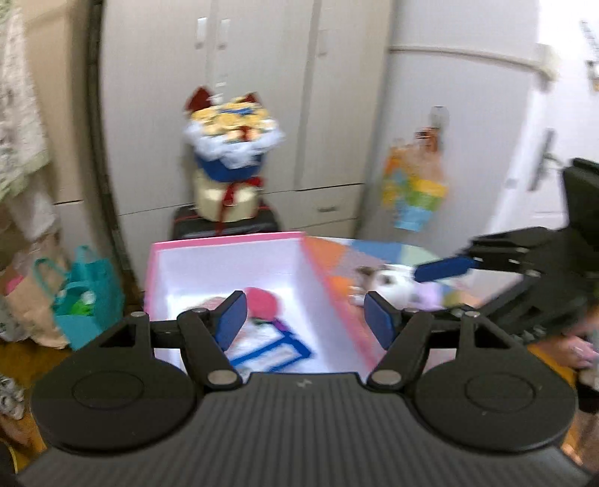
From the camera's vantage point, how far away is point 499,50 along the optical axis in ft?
1.714

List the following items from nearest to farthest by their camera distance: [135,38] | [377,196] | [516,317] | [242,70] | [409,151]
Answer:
[516,317], [135,38], [242,70], [409,151], [377,196]

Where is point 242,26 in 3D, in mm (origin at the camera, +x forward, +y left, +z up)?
(688, 188, 640)

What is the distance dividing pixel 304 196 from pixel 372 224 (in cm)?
35.7

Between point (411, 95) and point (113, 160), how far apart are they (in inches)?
42.80

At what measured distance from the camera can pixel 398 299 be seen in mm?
381

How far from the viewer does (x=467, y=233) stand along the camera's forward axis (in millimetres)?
772

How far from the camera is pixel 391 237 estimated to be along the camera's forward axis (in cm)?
115.1

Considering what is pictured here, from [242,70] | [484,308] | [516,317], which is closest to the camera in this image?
[516,317]

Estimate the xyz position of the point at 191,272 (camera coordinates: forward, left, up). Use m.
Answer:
(0.366, 0.154, -0.058)

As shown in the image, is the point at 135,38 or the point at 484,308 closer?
the point at 484,308

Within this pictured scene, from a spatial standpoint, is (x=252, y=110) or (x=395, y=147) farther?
(x=395, y=147)

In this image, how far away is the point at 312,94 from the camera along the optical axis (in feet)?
3.048

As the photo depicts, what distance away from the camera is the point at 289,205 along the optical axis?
1.154m

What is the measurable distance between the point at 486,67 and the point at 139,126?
1076 millimetres

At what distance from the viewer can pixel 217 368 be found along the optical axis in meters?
0.065

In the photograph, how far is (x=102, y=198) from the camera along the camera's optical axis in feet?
3.162

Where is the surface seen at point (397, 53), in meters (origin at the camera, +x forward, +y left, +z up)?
(0.950, -0.396, 0.740)

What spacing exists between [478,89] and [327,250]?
67.8 cm

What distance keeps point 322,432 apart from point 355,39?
113.4 centimetres

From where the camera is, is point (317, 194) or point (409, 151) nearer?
point (409, 151)

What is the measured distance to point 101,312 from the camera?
0.692 metres

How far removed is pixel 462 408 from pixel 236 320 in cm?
10.3
